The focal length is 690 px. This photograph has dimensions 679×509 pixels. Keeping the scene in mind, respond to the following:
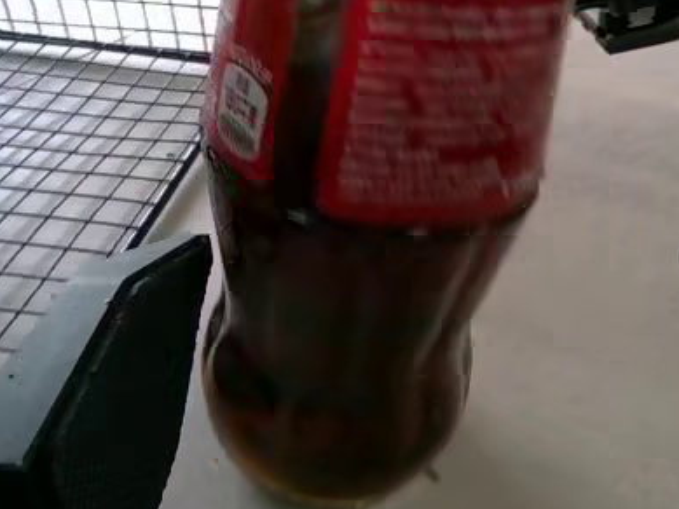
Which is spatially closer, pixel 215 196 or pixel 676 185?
pixel 215 196

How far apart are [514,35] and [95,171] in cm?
17.7

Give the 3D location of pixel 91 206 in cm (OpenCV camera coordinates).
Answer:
(-7.4, -1.5, 21.1)

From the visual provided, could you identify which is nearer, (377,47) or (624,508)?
(377,47)

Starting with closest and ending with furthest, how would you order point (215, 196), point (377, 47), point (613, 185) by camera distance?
1. point (377, 47)
2. point (215, 196)
3. point (613, 185)

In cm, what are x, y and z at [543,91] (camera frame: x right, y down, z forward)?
(2.7, -2.2, 8.8)

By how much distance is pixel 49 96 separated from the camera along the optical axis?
0.867 ft

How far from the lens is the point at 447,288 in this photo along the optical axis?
10.2cm

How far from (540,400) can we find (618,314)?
1.60 inches

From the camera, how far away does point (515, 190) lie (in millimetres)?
93

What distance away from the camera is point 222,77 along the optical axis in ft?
0.301

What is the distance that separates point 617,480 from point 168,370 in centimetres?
10.6

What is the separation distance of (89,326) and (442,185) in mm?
44

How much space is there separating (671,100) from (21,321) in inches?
10.40

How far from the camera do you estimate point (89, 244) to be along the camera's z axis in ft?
0.648

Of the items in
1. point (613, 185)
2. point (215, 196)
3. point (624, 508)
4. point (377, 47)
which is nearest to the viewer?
point (377, 47)

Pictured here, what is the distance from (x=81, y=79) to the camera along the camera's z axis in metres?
0.276

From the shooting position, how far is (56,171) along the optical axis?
0.225 meters

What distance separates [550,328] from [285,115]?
11.9 cm

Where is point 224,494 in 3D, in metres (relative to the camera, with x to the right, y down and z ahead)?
(-0.023, 0.048, 0.142)

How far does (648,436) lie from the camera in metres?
0.155

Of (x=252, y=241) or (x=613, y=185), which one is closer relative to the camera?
(x=252, y=241)

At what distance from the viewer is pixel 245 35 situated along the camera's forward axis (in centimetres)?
8.6
